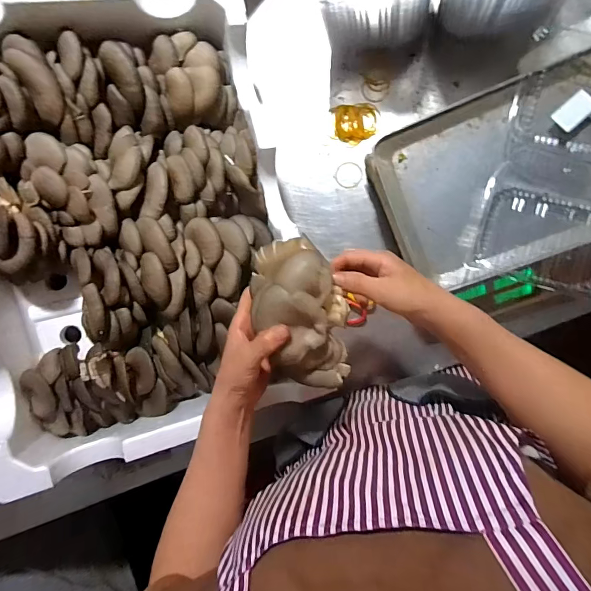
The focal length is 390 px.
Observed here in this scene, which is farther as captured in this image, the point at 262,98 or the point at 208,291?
the point at 262,98

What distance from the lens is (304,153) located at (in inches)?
26.42

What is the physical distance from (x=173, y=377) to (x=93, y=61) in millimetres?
432

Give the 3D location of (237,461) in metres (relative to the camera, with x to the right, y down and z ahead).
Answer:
(-0.065, 0.184, 0.440)

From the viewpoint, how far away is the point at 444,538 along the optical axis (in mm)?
279

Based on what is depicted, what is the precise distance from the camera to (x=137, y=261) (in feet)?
1.76

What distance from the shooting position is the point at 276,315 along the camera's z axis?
0.40m

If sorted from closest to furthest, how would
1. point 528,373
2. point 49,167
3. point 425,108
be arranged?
1. point 528,373
2. point 49,167
3. point 425,108

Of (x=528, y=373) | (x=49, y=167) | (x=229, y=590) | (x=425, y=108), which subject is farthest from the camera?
(x=425, y=108)

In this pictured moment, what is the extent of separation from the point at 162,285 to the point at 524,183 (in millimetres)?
501

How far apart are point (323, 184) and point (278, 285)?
0.33m

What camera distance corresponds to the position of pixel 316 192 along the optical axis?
674 mm

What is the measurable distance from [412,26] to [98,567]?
1.59 meters

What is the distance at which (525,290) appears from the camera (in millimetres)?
592

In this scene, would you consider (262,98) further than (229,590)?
Yes

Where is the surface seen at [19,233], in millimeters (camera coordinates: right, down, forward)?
(-339, -76, 485)

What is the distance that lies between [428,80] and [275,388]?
0.54 metres

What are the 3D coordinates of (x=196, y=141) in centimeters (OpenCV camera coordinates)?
(-13.7, -21.2, 54.4)

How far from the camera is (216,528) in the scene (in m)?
0.41

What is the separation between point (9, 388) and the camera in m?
0.48

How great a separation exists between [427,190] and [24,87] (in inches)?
21.59

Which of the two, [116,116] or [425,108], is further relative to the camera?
[425,108]

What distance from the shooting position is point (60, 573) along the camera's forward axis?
43.89 inches
